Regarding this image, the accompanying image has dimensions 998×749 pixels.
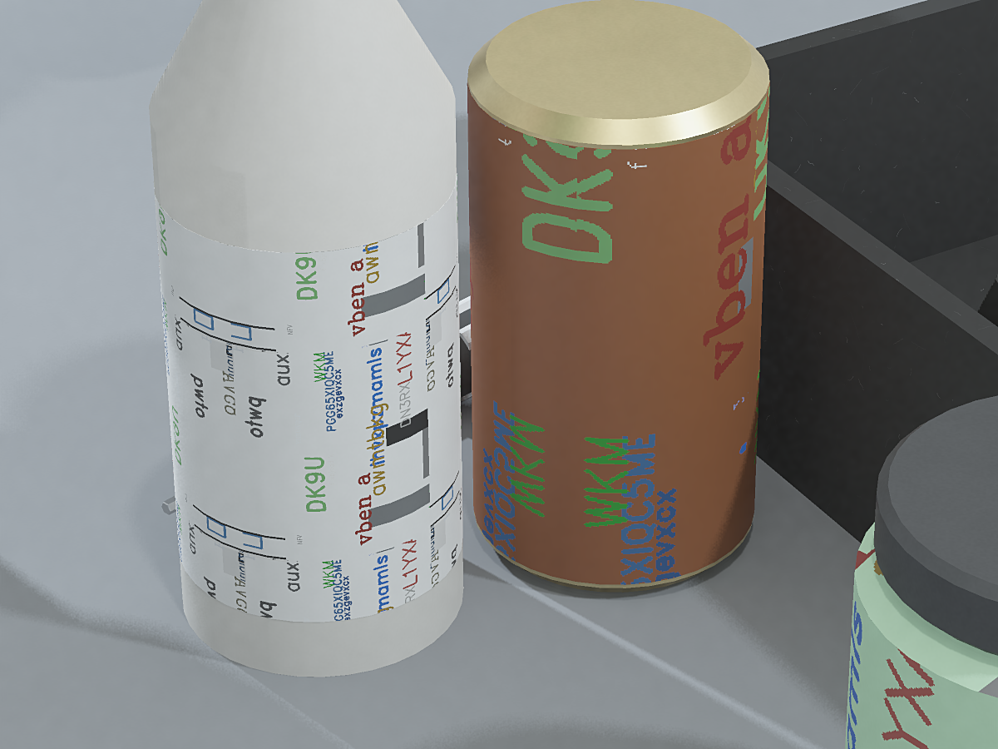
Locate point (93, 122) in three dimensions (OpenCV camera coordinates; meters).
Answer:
(-0.116, -0.072, 1.003)

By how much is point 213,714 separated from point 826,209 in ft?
0.59

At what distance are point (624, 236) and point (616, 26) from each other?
0.181ft

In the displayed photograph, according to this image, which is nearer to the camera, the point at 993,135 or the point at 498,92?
the point at 498,92

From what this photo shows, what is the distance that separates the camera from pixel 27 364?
891mm

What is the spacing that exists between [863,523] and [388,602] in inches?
4.68

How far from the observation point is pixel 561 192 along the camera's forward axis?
29.41 inches

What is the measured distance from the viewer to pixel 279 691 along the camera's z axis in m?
0.77

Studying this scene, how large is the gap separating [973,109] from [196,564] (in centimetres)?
25.7

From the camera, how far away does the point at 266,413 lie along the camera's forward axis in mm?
742

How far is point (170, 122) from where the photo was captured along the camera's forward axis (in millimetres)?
724

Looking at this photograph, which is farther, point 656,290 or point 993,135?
point 993,135

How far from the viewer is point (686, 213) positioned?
75.0cm

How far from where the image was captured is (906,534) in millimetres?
630

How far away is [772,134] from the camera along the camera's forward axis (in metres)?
0.88

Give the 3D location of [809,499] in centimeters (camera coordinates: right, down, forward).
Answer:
(7.4, 3.0, 83.5)

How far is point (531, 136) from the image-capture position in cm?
74.4

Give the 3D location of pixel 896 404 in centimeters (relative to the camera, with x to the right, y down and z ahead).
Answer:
(8.9, 0.7, 78.9)

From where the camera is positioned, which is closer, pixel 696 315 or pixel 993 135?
pixel 696 315

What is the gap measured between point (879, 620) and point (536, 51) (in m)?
0.18

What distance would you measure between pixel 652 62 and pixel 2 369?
0.702ft
